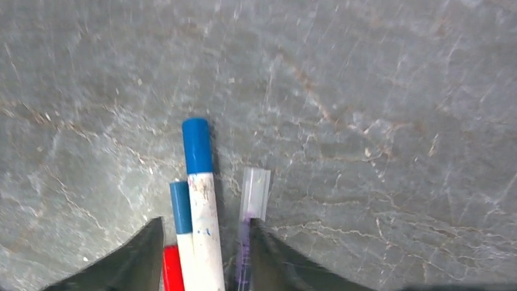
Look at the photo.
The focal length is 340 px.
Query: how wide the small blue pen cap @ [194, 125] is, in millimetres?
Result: 14 mm
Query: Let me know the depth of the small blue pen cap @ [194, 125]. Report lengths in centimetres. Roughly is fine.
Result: 19 cm
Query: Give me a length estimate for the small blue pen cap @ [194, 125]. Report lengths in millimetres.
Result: 31 mm
